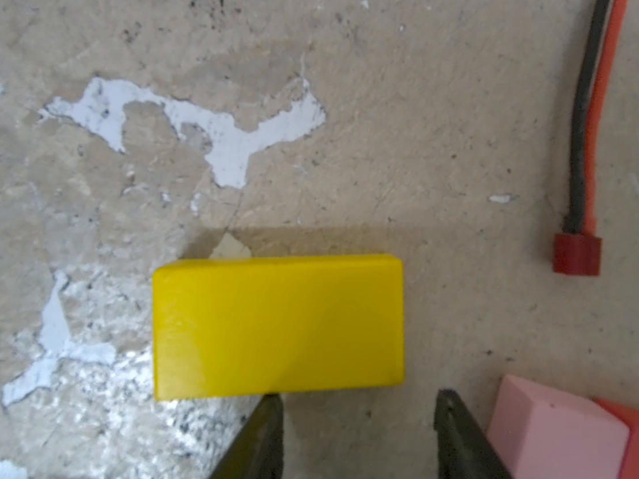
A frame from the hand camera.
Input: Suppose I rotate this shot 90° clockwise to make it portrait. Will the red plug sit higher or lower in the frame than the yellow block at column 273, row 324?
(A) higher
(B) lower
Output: (B) lower
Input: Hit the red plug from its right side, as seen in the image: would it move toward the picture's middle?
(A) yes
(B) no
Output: (A) yes
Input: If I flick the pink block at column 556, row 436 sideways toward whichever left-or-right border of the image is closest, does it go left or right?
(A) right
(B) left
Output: (A) right
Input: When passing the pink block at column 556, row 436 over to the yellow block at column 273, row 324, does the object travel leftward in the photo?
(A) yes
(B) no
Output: (A) yes
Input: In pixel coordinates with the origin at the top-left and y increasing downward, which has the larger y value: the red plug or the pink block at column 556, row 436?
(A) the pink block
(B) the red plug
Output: (A) the pink block
